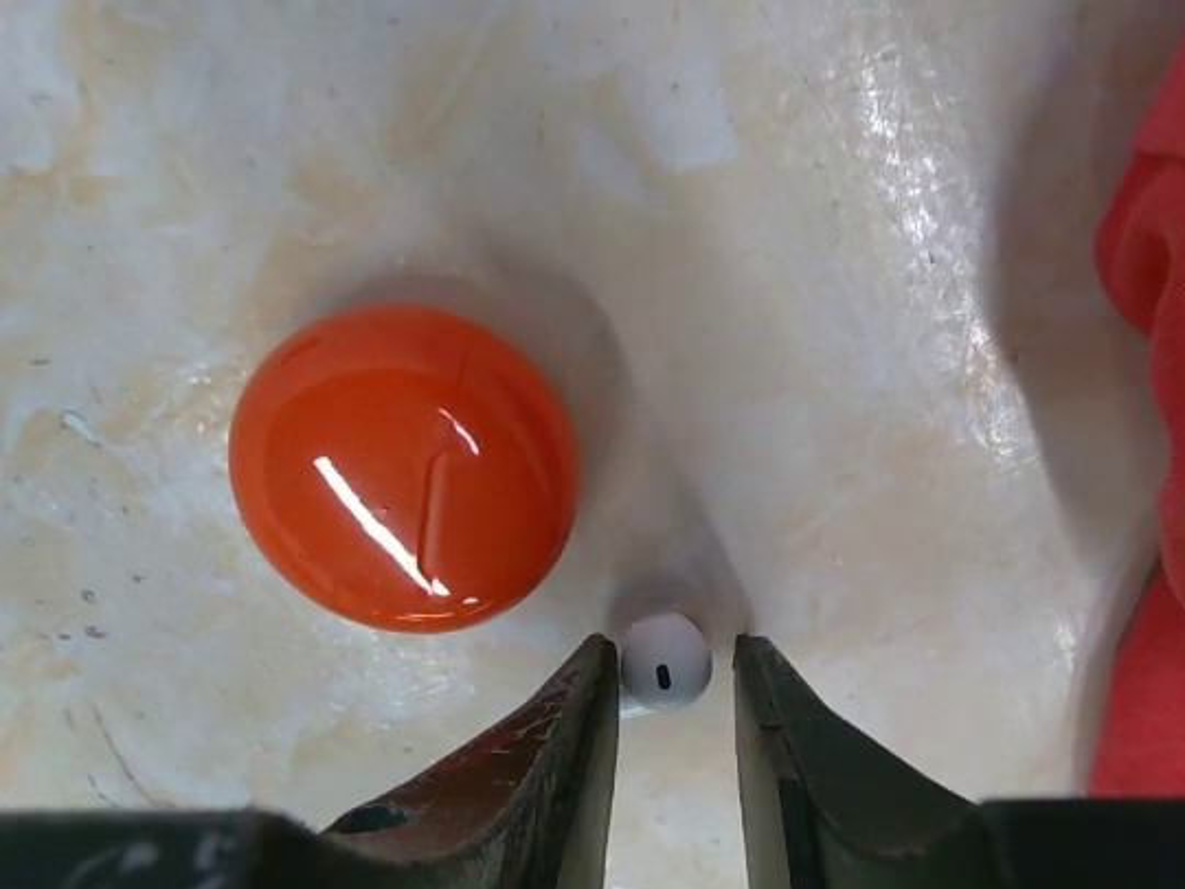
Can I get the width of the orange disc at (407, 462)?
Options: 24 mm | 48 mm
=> 48 mm
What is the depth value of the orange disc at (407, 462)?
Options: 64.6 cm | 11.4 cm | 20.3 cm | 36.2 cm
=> 11.4 cm
